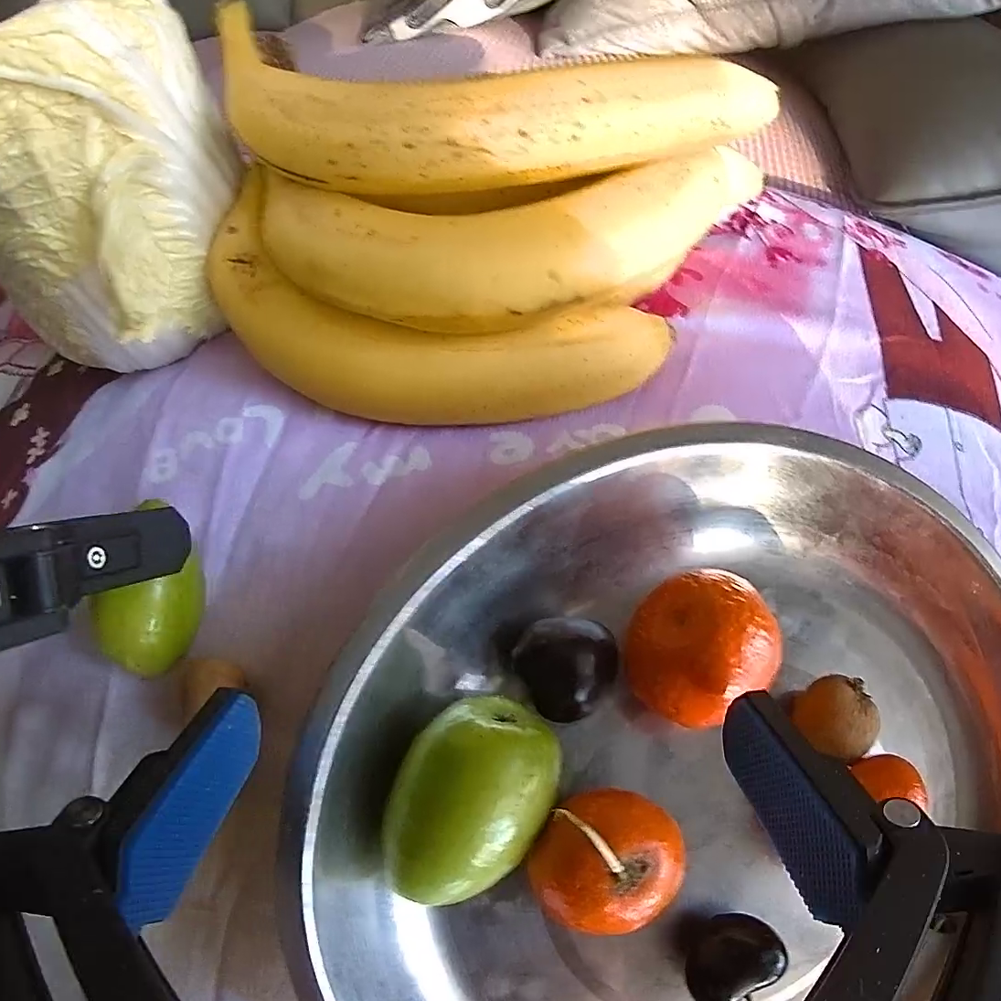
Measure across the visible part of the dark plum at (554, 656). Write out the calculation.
Physical size ~ 2.6 cm
Edges: (523, 631), (602, 694)
Size in the image = sqrt((602 - 523)**2 + (694 - 631)**2) = 101 px
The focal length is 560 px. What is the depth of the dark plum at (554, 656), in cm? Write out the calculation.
Depth = focal length * physical size / size in the image = 560 * 2.6 / 101 = 14.4 cm
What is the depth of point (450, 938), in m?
0.120
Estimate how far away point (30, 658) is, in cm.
15.6
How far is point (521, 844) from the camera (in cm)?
11.1
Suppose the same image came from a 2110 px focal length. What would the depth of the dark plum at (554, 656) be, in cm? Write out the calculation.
Depth = focal length * physical size / size in the image = 2110 * 2.6 / 101 = 54.3 cm
